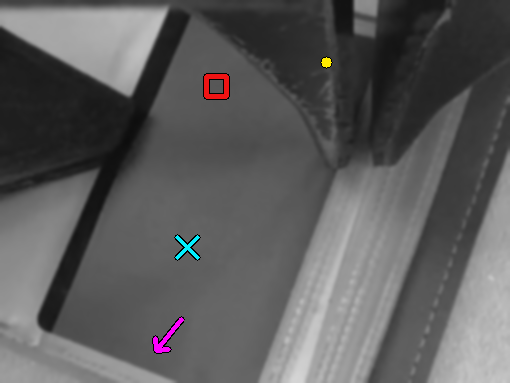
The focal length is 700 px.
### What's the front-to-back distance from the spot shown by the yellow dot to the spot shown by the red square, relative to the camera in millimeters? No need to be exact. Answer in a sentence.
From the camera, the spot shown by the red square is more distant than the spot shown by the yellow dot by 75 millimetres.

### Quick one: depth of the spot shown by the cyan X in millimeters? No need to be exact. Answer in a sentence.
Seen from the camera, the spot shown by the cyan X lies at a depth of 155 millimetres.

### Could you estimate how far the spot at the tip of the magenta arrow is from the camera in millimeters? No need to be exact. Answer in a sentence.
The camera is separated from the spot at the tip of the magenta arrow by 150 millimetres.

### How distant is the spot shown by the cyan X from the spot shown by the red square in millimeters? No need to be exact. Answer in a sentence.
The spot shown by the red square and the spot shown by the cyan X sit about 38 millimetres from each other.

